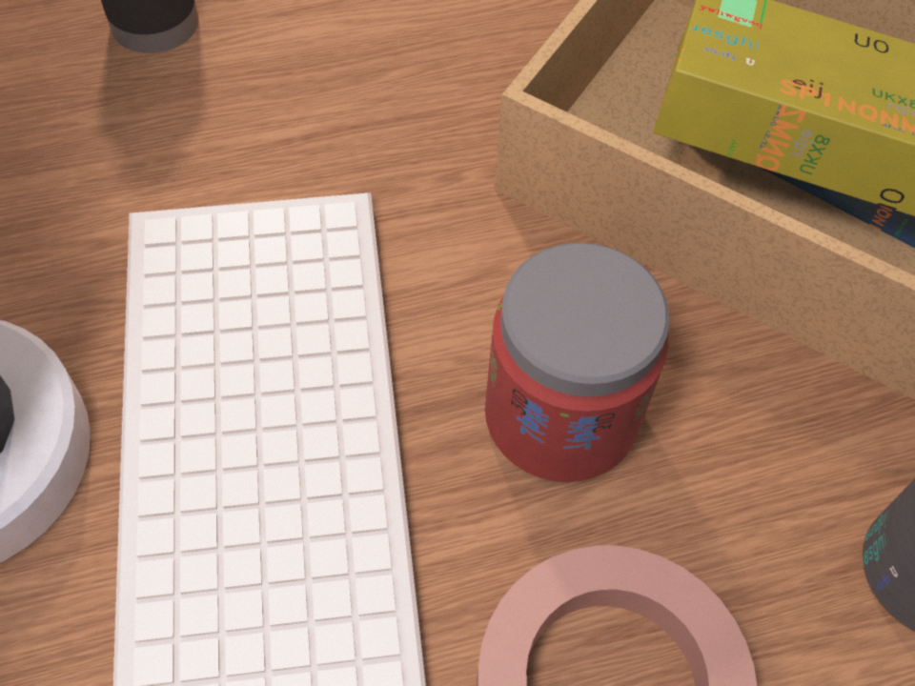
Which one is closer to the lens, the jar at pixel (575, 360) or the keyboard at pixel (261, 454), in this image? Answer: Between the jar at pixel (575, 360) and the keyboard at pixel (261, 454), the one that comes first in depth is the jar.
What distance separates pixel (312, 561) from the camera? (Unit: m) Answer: The z-distance from the camera to pixel (312, 561) is 0.477 m.
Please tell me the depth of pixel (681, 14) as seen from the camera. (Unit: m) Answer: In this image, the depth of pixel (681, 14) is roughly 0.682 m.
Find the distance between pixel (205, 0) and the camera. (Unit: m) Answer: Seen from the camera, pixel (205, 0) lies at a depth of 0.682 m.
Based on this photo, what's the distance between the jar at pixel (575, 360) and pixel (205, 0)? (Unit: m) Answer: The jar at pixel (575, 360) and pixel (205, 0) sit about 0.391 m from each other.
